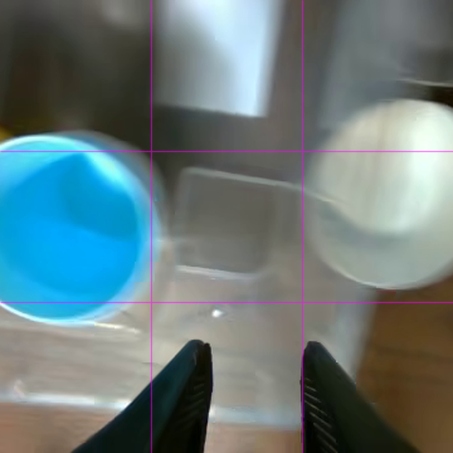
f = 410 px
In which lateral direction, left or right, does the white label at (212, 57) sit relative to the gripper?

Left

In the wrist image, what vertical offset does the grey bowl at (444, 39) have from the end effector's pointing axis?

Up: 71 mm

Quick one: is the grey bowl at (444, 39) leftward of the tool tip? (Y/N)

N

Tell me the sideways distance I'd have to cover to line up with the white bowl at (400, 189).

Right: 109 mm

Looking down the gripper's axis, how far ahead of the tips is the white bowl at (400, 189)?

215 mm

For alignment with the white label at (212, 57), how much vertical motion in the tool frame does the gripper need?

Up: 60 mm

